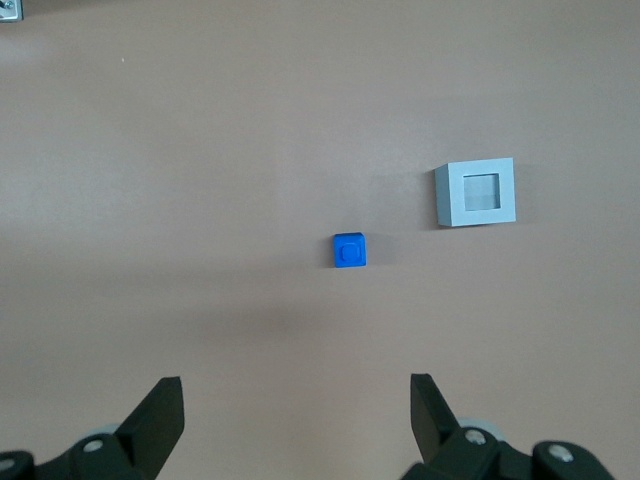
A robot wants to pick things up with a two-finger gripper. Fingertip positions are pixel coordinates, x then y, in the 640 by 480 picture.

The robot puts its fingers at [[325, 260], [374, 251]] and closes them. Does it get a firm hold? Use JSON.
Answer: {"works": true}

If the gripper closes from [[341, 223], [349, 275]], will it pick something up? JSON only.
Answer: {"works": true}

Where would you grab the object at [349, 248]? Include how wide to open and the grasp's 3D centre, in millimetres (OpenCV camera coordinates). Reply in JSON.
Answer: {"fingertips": [[328, 251], [371, 248]], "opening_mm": 66, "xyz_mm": [38, 14, 593]}

